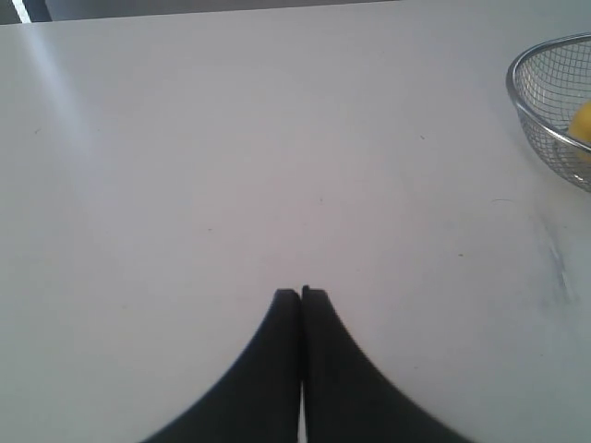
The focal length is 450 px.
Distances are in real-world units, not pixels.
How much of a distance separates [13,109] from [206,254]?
311mm

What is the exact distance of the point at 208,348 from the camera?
10.04 inches

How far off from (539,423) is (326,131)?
27.8 centimetres

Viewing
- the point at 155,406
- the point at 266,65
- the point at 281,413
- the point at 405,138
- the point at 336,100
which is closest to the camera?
the point at 281,413

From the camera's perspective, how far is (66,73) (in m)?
0.534

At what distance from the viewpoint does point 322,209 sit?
1.115 feet

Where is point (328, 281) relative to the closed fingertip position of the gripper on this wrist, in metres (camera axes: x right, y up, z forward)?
(0.020, -0.019, 0.168)

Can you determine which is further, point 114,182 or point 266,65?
point 266,65

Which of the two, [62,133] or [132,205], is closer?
[132,205]

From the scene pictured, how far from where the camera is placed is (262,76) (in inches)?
20.13

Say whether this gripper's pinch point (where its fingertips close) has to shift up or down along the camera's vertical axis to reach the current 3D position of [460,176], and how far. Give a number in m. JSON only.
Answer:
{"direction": "up", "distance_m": 0.051}

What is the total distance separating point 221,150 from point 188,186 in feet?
0.175

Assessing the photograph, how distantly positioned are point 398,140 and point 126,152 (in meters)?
0.241

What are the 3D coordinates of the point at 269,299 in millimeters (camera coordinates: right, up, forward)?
(-15, -61, 279)

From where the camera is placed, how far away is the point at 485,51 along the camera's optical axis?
0.531m

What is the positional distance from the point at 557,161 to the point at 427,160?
0.093m

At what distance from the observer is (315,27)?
0.611 metres

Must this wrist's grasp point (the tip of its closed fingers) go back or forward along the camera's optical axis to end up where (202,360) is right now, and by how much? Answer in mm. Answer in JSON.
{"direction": "forward", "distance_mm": 130}

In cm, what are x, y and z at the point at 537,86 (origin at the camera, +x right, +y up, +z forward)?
(20.2, 9.5, 38.0)

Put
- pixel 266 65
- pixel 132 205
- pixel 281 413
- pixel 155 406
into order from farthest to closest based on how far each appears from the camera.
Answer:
pixel 266 65
pixel 132 205
pixel 155 406
pixel 281 413

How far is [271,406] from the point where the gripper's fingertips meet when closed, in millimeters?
52

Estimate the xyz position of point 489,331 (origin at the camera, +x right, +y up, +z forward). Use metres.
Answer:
(0.109, -0.073, 0.256)

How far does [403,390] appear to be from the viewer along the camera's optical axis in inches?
9.18

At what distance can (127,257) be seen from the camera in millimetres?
311

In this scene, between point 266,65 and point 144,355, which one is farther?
point 266,65

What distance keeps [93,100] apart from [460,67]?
39.6 centimetres

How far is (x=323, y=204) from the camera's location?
34.4 cm
